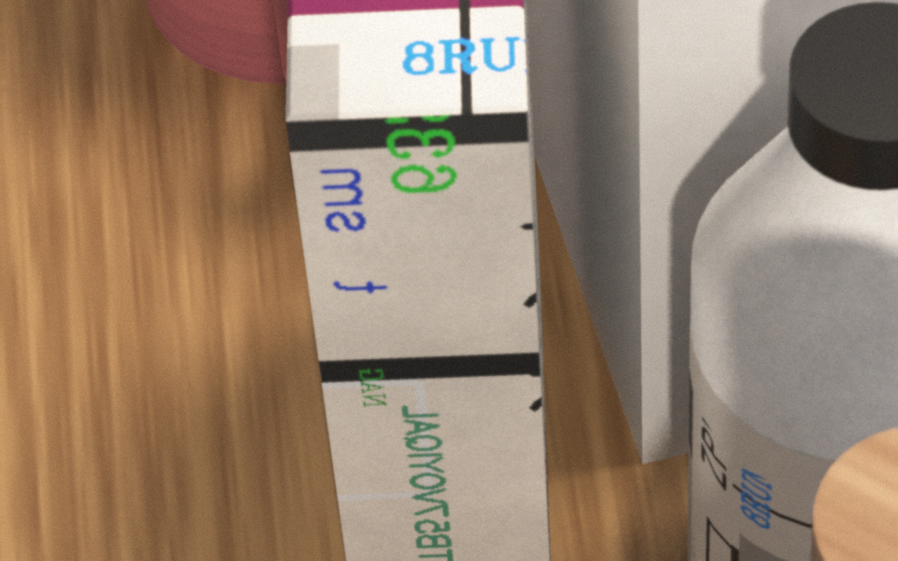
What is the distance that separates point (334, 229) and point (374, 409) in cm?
5.5

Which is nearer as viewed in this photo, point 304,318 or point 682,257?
point 682,257

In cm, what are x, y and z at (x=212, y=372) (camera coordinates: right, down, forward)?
(-5.1, 2.0, 75.4)

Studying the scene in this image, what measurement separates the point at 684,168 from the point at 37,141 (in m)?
0.197

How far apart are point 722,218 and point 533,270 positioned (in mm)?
34

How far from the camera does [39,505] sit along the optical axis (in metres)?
0.735

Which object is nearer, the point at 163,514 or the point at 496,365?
the point at 496,365

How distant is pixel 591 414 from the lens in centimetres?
74.2

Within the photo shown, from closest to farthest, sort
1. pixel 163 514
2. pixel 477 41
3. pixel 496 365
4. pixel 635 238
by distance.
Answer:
pixel 477 41
pixel 496 365
pixel 635 238
pixel 163 514

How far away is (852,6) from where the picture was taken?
1.896 feet

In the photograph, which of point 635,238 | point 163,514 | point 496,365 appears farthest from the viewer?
point 163,514

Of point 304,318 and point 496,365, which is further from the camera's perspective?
point 304,318

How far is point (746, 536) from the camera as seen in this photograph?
0.642 meters

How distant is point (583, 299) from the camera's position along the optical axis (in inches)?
29.94

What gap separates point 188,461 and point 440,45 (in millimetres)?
187

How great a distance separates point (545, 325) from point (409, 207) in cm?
17.0

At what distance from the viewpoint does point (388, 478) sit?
65.8cm

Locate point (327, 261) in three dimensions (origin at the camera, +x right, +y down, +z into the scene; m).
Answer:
(-0.021, -0.003, 0.603)

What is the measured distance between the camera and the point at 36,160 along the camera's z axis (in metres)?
0.792

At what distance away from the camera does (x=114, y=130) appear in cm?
79.6

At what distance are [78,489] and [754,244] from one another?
201 mm

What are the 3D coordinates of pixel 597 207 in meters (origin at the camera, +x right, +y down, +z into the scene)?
(0.031, -0.015, 0.714)

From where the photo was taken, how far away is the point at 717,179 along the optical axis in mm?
662
